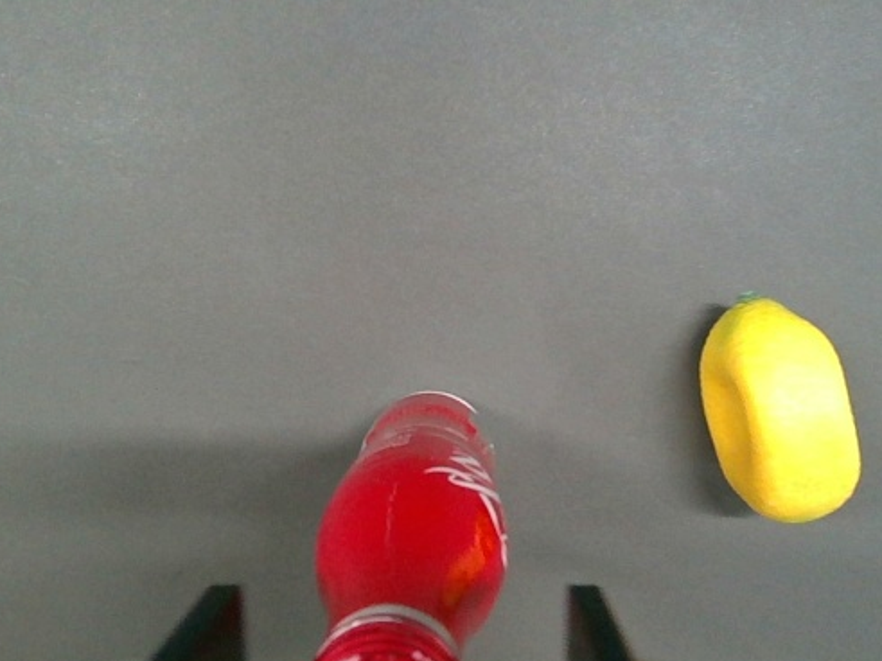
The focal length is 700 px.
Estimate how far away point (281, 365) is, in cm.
28.5
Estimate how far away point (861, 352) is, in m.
0.283
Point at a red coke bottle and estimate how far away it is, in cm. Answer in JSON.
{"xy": [406, 570], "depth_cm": 14.4}
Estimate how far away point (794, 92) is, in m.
0.268
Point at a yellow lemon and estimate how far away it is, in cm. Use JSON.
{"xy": [782, 414], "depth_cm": 24.3}
